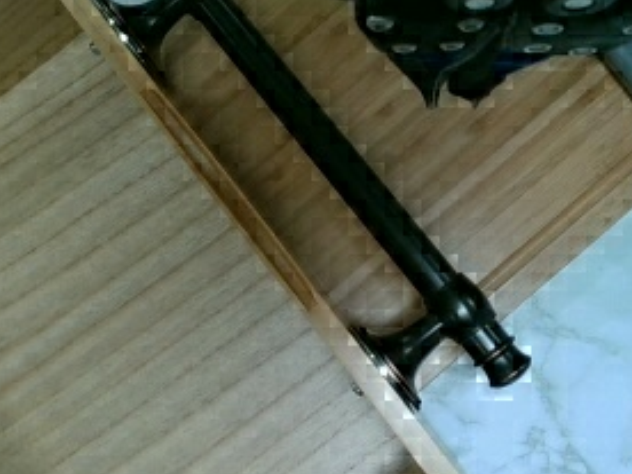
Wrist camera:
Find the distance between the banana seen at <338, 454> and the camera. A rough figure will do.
I can't answer that: there isn't a banana in the photo.
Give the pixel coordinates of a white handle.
This image doesn't seem to have a white handle in it.
